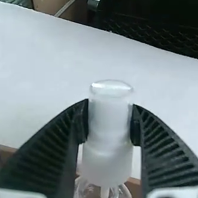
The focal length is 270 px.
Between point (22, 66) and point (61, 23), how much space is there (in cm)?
11.2

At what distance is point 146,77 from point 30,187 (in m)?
0.276

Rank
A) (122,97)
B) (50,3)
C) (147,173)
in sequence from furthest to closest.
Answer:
(50,3)
(122,97)
(147,173)

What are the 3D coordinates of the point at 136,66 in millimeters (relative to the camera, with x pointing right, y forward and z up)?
(51, 359, 44)

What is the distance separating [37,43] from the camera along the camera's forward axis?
1.241 ft

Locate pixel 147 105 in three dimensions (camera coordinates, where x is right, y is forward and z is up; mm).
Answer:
(57, 313, -7)

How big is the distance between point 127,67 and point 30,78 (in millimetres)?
124

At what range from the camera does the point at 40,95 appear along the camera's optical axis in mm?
315

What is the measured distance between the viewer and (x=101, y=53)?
373 millimetres

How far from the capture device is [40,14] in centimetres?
43.0

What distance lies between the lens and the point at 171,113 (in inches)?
12.08

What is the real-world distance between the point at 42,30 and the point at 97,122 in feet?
0.982

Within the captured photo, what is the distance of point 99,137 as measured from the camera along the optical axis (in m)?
0.138

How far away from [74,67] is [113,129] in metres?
0.224

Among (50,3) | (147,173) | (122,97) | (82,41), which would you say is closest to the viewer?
(147,173)

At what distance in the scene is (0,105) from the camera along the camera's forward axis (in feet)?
0.998

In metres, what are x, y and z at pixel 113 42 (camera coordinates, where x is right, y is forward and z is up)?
(0.022, 0.392, 0.084)

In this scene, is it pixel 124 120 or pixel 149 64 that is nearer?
pixel 124 120

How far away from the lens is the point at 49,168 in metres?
0.096

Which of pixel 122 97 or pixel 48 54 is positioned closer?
pixel 122 97

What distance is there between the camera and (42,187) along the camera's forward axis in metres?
0.088

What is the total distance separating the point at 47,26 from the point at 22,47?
0.193ft

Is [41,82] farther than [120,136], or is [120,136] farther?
[41,82]
